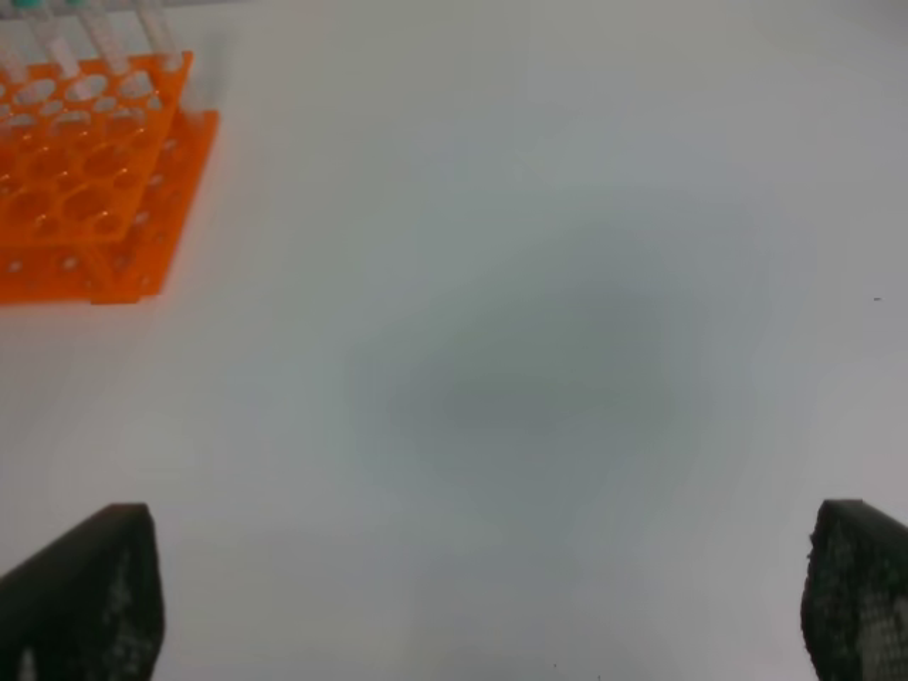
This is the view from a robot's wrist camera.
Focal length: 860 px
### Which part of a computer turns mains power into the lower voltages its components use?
The power supply unit.

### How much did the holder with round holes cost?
Can't tell from the photo.

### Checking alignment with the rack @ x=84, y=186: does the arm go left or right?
Left

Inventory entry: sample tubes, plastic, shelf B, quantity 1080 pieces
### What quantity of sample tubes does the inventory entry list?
The entry lists 1080 pieces.

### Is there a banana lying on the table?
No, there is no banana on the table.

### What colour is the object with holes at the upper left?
Orange.

